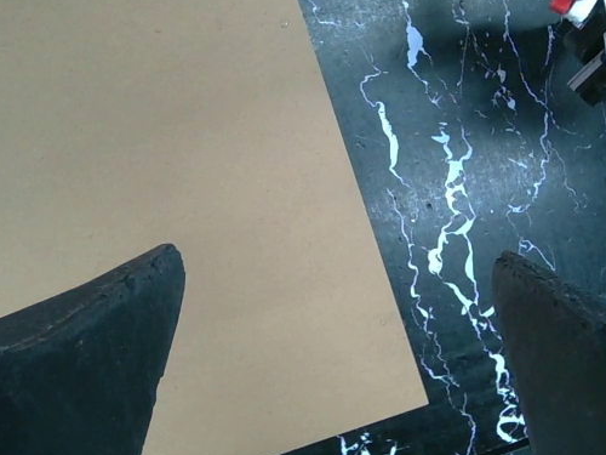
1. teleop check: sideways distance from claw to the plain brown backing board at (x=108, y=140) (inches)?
The left-right offset of the plain brown backing board at (x=108, y=140) with respect to the end effector is 6.3 inches to the left.
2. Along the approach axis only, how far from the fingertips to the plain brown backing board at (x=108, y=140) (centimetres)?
Ignoring sideways offset, the plain brown backing board at (x=108, y=140) is ahead of the fingertips along the approach axis by 17.6 centimetres.
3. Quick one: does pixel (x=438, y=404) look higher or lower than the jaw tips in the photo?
In the photo, pixel (x=438, y=404) appears lower than the jaw tips.
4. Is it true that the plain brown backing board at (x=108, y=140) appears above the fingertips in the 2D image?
Yes.
